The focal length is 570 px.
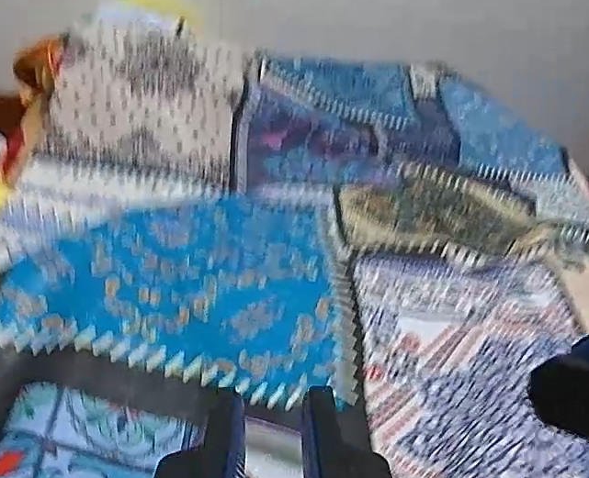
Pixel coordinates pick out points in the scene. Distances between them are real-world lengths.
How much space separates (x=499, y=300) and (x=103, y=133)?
17.10 inches

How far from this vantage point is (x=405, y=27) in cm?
152.8

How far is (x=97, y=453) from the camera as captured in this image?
0.241 m

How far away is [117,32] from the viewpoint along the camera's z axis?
62.8 cm

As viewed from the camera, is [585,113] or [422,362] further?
[585,113]

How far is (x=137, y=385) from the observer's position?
0.905ft

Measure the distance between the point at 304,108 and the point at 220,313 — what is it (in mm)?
450

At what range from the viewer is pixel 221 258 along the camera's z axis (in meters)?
0.387

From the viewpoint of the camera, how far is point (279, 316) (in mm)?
352

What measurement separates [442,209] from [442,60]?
1206mm

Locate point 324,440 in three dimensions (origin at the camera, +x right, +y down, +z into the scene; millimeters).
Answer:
(6, 37, 99)

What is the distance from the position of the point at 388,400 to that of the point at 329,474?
242 millimetres

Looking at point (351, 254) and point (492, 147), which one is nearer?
point (351, 254)

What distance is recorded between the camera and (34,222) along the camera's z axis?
0.490 meters

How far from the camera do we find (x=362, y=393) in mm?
321

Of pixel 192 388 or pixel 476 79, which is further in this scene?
pixel 476 79

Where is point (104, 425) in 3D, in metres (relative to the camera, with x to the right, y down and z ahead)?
(-0.092, 0.090, 0.253)

